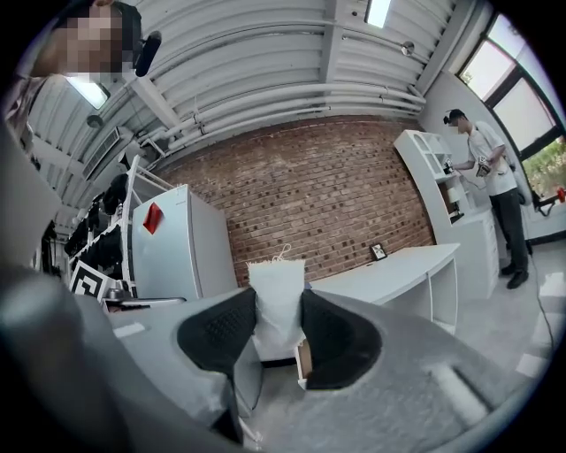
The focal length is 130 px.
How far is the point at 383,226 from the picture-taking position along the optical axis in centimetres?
108.6

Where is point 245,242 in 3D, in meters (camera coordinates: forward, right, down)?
(1.166, -0.318, 0.157)

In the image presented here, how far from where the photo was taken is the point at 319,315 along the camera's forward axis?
0.071 m

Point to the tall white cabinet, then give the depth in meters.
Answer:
[186, 248], 0.562 meters

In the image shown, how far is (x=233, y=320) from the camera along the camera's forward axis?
6.5 cm

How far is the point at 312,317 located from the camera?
0.079 metres

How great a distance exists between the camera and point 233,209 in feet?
4.043

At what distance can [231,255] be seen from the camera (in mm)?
1083

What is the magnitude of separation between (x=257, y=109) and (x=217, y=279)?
5.262ft

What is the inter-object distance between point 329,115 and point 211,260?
2.025 m

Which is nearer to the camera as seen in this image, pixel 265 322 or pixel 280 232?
pixel 265 322

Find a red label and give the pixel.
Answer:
(151, 218)

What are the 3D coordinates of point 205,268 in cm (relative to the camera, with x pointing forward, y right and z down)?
(66.4, -41.7, 24.0)

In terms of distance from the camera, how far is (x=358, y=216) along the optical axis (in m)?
1.126

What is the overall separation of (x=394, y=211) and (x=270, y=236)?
4.139 feet

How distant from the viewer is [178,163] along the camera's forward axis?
1.419 metres

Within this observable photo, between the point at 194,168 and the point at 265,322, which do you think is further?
the point at 194,168

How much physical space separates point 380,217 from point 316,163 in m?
0.827

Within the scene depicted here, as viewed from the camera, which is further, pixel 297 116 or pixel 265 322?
pixel 297 116
